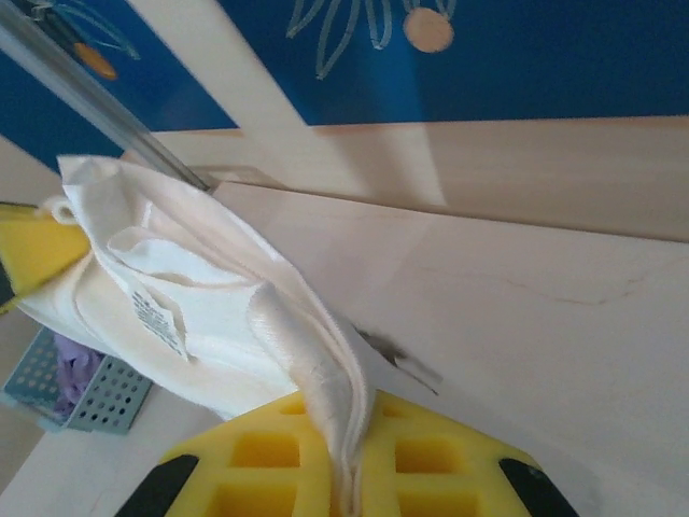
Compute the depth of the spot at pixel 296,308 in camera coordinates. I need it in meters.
0.091
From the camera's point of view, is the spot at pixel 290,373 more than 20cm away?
No
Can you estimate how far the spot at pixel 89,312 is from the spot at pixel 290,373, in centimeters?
14.3
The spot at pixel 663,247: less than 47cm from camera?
Yes
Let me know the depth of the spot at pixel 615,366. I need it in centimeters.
32.5
